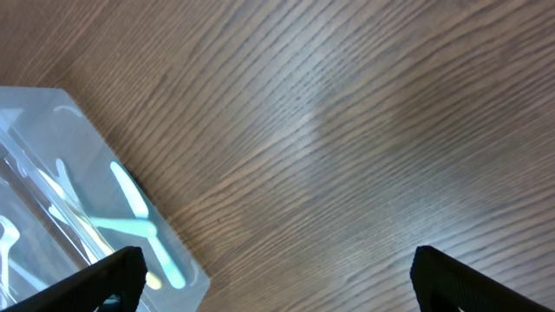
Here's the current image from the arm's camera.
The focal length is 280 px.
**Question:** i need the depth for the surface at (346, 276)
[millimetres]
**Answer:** Approximately 296 mm.

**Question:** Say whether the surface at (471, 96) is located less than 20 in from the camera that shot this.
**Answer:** Yes.

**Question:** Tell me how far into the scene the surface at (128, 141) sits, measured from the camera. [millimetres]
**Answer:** Approximately 322 mm.

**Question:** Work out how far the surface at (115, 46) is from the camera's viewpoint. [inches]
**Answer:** Approximately 11.5 in.

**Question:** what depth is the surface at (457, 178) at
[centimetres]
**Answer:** Approximately 24.2 cm.

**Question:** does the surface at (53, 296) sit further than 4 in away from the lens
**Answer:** No.

